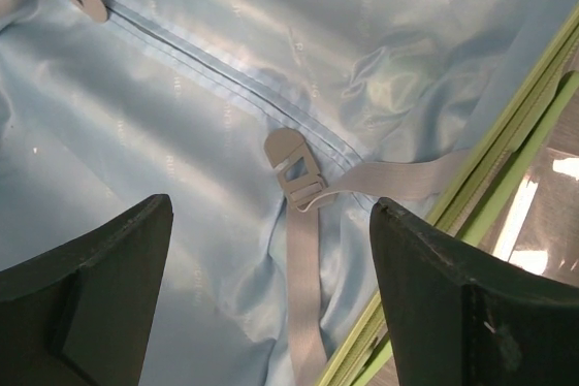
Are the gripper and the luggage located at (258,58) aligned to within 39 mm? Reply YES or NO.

NO

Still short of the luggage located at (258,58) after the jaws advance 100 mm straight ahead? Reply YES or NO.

YES

